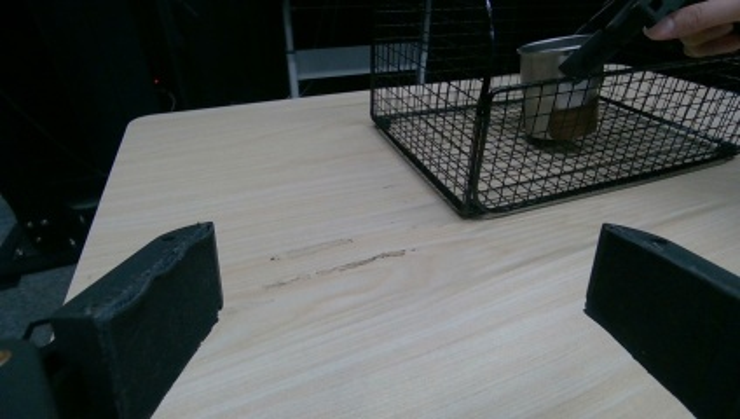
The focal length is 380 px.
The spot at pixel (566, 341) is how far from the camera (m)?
0.197 m, roughly.
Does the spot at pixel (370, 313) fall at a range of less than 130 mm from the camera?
No.
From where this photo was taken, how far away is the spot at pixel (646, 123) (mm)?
435 mm.
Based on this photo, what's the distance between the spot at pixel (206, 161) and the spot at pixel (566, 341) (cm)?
It comes to 33.4 cm.
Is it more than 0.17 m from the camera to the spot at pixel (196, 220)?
Yes.
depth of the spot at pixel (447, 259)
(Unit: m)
Around 0.250 m.
